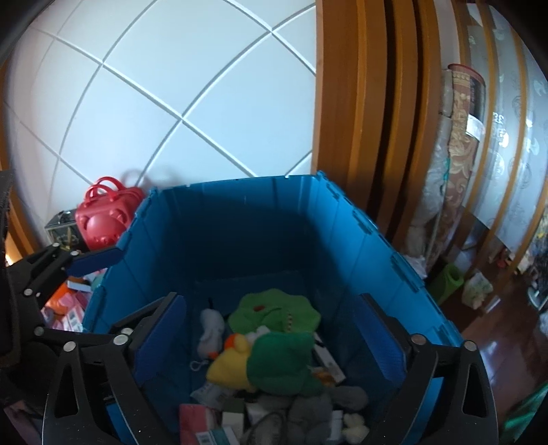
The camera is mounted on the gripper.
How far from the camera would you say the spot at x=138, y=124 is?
530 millimetres
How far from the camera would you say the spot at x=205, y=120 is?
580 millimetres
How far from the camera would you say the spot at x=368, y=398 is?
240 millimetres
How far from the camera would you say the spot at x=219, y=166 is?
679 millimetres
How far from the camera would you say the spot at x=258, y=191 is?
473 millimetres
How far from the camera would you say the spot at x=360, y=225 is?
310 millimetres
